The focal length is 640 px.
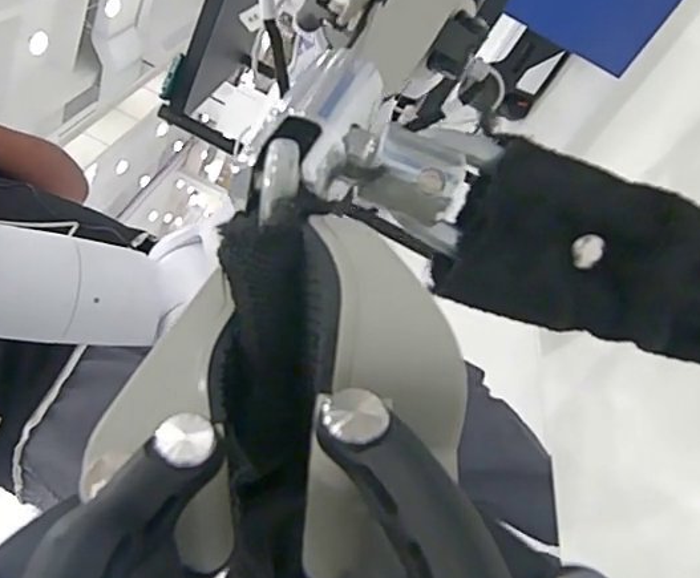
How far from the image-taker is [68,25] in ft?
16.92

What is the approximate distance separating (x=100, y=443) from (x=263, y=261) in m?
0.04

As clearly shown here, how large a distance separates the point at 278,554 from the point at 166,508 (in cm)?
3.8

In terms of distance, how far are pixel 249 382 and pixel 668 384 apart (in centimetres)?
35.8

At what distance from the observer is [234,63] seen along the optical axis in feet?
3.11

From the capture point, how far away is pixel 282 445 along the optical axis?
0.364ft

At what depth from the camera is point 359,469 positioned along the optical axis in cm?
8.0

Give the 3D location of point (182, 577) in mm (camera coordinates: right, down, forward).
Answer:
(-23, 39, 85)

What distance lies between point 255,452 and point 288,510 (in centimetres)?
1.2

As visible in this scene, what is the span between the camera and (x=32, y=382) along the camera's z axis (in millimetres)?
731

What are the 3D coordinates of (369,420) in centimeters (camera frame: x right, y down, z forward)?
(0.2, 1.7, 8.5)

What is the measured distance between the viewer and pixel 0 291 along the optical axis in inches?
17.53

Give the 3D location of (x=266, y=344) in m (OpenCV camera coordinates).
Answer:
(-0.015, 0.010, 0.110)

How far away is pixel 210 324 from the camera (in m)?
0.11

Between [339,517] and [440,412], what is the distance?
0.84 inches

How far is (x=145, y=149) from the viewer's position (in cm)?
526.3

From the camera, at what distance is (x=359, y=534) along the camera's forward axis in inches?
3.40
